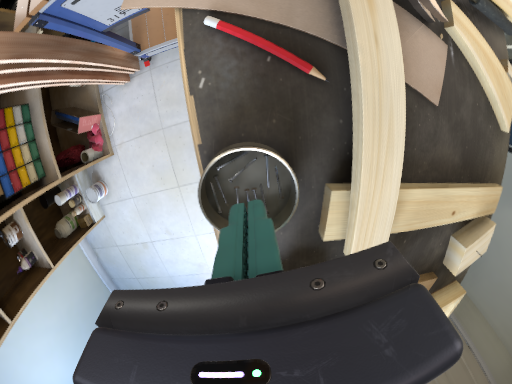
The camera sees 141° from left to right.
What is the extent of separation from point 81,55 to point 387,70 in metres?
0.993

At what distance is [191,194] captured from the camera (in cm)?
121.9

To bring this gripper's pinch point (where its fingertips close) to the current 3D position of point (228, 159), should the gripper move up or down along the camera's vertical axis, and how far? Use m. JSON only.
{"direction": "up", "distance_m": 0.044}

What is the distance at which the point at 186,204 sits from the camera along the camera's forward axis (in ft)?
4.082

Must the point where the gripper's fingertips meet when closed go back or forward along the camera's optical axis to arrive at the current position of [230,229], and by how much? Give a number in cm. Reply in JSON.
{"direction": "back", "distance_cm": 3.5}

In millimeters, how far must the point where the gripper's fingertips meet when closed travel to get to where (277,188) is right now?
50

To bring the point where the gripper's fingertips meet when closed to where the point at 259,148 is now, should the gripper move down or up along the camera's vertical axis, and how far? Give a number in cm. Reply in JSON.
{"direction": "up", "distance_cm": 4.8}

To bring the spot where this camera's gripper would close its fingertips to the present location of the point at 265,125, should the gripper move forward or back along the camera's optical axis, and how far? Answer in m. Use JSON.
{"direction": "forward", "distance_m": 0.019}

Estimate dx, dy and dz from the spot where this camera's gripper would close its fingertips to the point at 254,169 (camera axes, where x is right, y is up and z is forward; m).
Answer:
(0.004, 0.035, 0.031)

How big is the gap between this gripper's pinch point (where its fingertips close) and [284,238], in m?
0.081

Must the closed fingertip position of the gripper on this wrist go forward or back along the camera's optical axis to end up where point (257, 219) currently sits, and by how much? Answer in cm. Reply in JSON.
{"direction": "back", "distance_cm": 3.2}

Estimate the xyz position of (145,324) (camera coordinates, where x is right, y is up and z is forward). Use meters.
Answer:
(-0.035, -0.042, 0.050)

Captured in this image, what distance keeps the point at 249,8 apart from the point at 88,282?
2.007 m

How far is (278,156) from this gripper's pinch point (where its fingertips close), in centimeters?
4.8

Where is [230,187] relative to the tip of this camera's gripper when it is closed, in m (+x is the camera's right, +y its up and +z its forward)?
(-0.018, 0.020, 0.037)

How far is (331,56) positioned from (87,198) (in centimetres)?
149.4

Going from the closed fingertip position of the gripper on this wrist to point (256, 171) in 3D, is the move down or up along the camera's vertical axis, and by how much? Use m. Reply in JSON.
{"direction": "up", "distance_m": 0.034}

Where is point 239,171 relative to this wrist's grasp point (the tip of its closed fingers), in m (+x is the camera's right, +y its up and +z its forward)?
(-0.009, 0.033, 0.027)

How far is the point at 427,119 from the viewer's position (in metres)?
0.167

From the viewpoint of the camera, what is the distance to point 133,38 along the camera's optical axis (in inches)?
27.74
